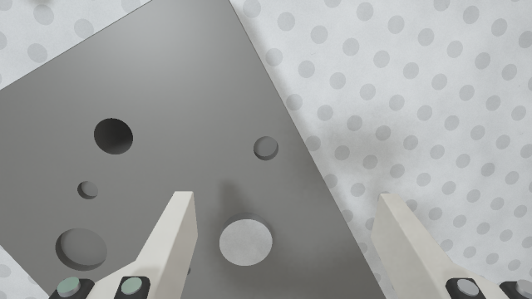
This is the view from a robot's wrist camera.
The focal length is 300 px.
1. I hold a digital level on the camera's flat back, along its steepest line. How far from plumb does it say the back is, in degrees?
approx. 74 degrees
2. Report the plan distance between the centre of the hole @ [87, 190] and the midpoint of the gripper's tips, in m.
approx. 0.096m
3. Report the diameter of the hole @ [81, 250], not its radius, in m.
approx. 0.026m
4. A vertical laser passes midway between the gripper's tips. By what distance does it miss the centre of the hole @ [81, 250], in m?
approx. 0.111m
